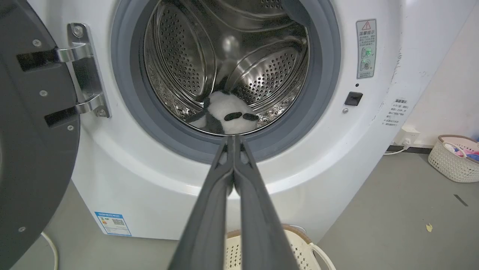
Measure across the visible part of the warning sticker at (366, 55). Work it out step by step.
Real span ~ 8.0 cm
Edge pixels: (366, 20), (366, 77)
Apparent span = 77 - 20 = 57 px
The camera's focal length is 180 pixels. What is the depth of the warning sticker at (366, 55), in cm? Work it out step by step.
Distance = focal length * real span / apparent span = 180 * 8.0 / 57 = 25.3 cm
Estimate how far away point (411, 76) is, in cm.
25.1
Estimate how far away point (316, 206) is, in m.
0.414
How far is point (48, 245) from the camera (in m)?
0.479
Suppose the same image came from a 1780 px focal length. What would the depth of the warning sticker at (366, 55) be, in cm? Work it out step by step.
Distance = focal length * real span / apparent span = 1780 * 8.0 / 57 = 249.8 cm
